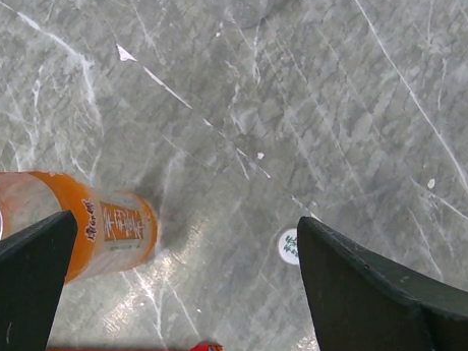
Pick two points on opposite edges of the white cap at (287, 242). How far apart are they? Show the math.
True span ≈ 2.7 cm
Edges: (286, 230), (289, 263)
Span in the image = √((289 - 286)² + (263 - 230)²) = 33 px
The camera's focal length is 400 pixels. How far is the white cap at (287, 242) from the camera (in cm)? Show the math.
Depth = focal length · true span / span in the image = 400 · 2.7 / 33 = 32.7 cm
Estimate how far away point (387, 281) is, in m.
0.085
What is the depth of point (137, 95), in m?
0.373
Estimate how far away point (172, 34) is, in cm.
37.7
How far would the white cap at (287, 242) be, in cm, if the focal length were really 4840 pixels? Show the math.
Depth = focal length · true span / span in the image = 4840 · 2.7 / 33 = 396.0 cm
